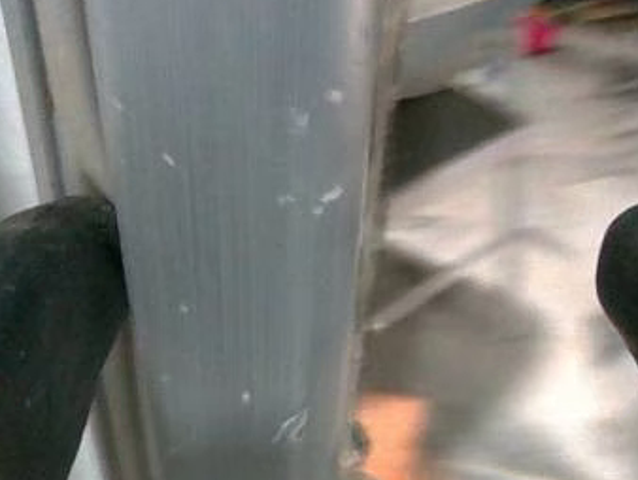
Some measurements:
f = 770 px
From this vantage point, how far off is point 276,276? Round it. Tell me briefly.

The range from the camera to point 276,276 is 9 cm.

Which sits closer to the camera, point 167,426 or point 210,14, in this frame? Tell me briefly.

Of point 167,426 and point 210,14, the camera is closer to point 210,14.

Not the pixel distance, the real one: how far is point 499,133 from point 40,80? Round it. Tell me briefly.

In the real scene, point 499,133 and point 40,80 are separated by 89 cm, point to point.

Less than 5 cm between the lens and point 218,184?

No.

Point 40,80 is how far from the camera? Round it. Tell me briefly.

The camera is separated from point 40,80 by 10 cm.

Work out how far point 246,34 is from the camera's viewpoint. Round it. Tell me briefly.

The estimated depth of point 246,34 from the camera is 8 cm.

